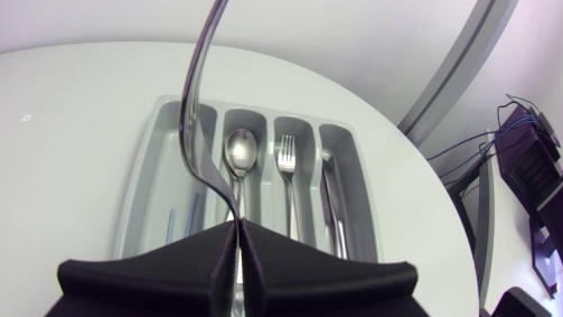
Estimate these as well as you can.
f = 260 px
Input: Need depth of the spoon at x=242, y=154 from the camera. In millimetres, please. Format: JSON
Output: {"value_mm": 331}
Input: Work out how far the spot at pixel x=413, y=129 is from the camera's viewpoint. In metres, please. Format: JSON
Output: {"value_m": 0.524}
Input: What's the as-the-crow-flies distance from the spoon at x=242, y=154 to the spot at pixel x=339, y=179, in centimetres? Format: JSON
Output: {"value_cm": 15.0}
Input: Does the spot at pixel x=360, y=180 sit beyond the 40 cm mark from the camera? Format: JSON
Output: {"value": false}
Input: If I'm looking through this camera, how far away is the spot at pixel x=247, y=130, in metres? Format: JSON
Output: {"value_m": 0.346}
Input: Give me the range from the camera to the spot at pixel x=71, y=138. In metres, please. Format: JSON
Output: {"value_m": 0.281}
